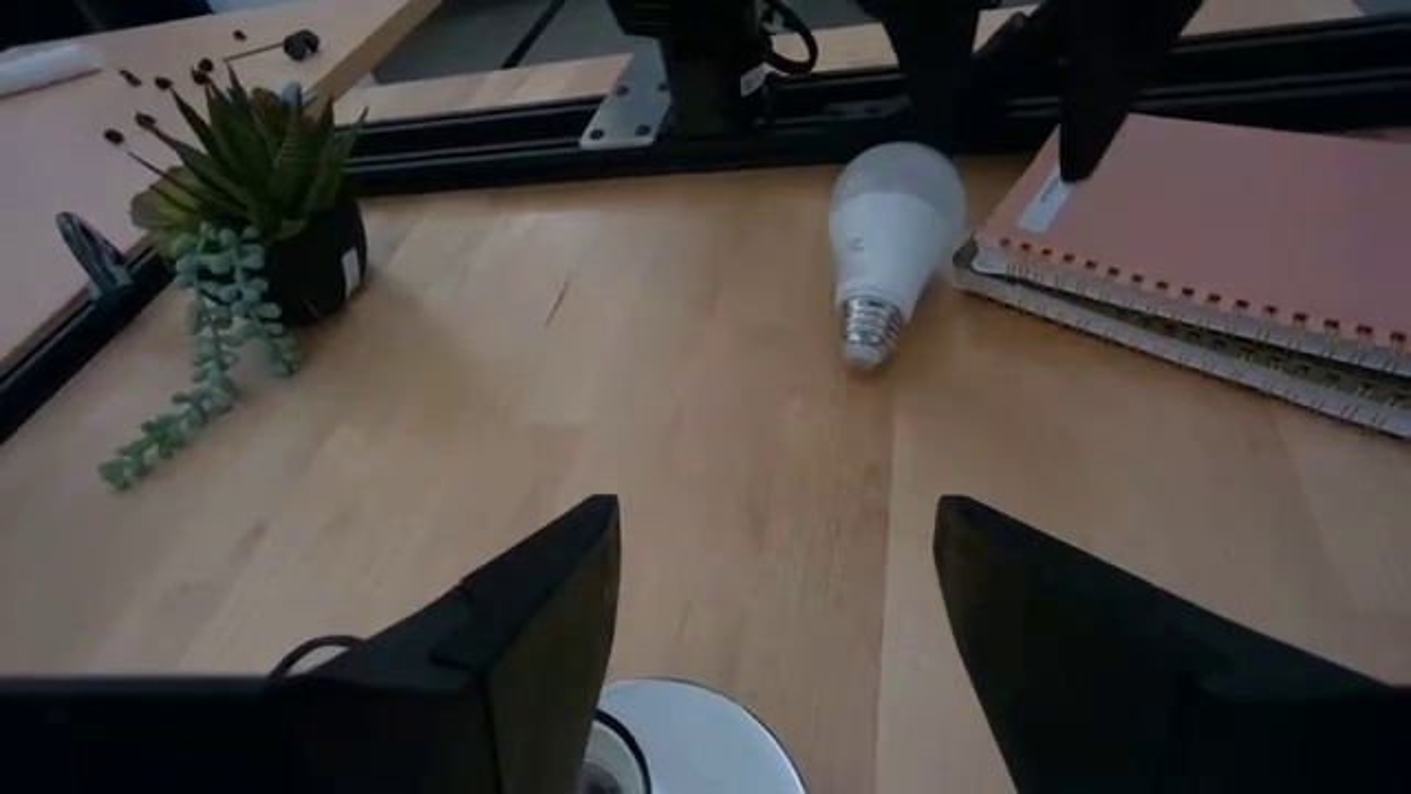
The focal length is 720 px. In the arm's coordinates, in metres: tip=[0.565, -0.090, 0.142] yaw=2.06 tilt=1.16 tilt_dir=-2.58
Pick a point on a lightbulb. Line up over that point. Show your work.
Lightbulb: at (898, 195)
Going straight down, the gripper lands: below the image
Error right in the image ≈ 0.056 m
Error up in the image ≈ 0.208 m
Image right, in the arm's axes = (cos(yaw), sin(yaw)) = (cos(2.06), sin(2.06)) = (-0.470, 0.883)
Image up, in the arm's axes = (-sin(yaw), cos(yaw)) = (-0.883, -0.470)
Move = error right × image right + error up × image up = 0.056 × (-0.470, 0.883) + 0.208 × (-0.883, -0.470) = (-0.210, -0.048) m
Target = tip + move = (0.565, -0.090) + (-0.210, -0.048) = (0.355, -0.138) m
Distance to move = √((-0.210)² + (-0.048)²) = 0.215 m
Lined up before moving (within 0.02 m)? 0.215 ≥ 0.02, so no
